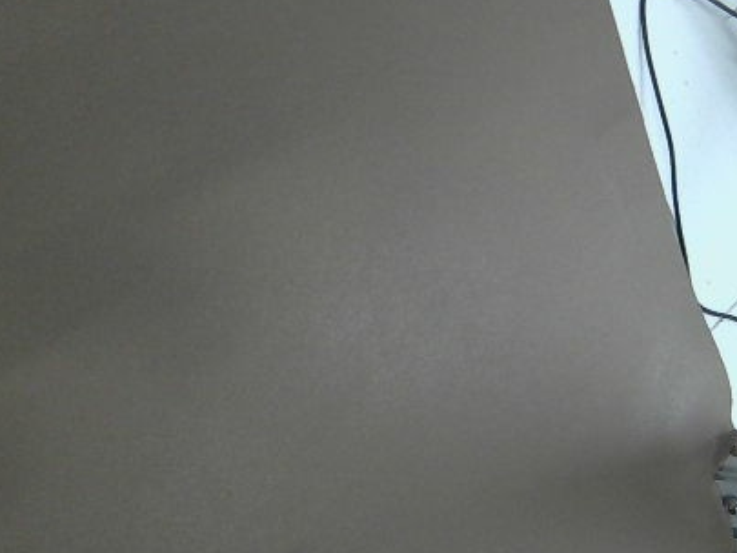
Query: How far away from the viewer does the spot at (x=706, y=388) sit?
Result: From the lens, the spot at (x=706, y=388) is about 0.382 m away.
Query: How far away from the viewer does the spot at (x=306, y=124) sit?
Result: From the lens, the spot at (x=306, y=124) is about 0.251 m away.
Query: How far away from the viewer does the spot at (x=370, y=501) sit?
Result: From the lens, the spot at (x=370, y=501) is about 0.262 m away.
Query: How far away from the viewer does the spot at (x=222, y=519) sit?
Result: From the lens, the spot at (x=222, y=519) is about 0.233 m away.
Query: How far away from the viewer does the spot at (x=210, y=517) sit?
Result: From the lens, the spot at (x=210, y=517) is about 0.231 m away.
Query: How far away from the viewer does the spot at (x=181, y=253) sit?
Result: From the lens, the spot at (x=181, y=253) is about 0.227 m away.
